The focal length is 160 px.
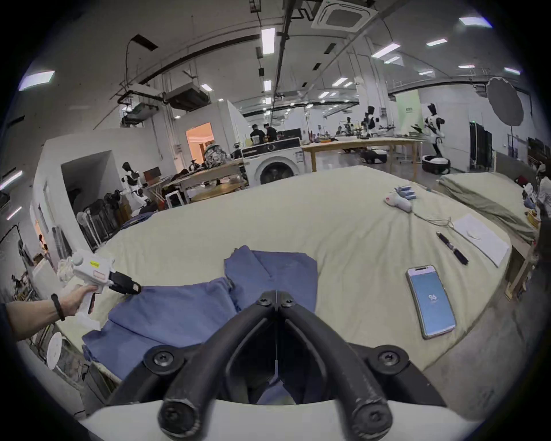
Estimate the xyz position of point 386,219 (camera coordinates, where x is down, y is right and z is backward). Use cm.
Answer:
(-0.4, 35.1, -43.6)

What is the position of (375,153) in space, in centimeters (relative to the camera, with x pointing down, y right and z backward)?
(-171.4, 257.0, -343.4)

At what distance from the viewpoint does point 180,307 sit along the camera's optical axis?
297 millimetres

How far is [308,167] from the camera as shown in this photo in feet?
5.40

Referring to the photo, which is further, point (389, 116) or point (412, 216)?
point (389, 116)

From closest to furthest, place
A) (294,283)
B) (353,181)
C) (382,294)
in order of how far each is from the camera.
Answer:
(382,294) < (294,283) < (353,181)

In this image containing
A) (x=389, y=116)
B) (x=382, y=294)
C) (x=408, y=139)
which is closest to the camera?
(x=382, y=294)

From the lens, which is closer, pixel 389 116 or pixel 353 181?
pixel 353 181

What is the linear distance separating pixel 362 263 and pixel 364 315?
12.9 cm

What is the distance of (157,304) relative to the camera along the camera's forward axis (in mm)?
305

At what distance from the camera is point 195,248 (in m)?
0.53

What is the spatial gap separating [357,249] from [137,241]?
3.294ft

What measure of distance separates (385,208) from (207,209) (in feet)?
2.93

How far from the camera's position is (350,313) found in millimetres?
233

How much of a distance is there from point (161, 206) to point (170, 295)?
4700 millimetres

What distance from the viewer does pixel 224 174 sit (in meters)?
1.74

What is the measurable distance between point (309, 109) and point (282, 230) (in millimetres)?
8449

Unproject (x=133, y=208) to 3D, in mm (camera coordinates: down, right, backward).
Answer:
(-395, -4381, -3774)

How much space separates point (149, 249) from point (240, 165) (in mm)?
1306

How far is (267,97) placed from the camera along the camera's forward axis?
271.12 inches

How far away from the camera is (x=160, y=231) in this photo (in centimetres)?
74.8

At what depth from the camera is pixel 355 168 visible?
42.45 inches
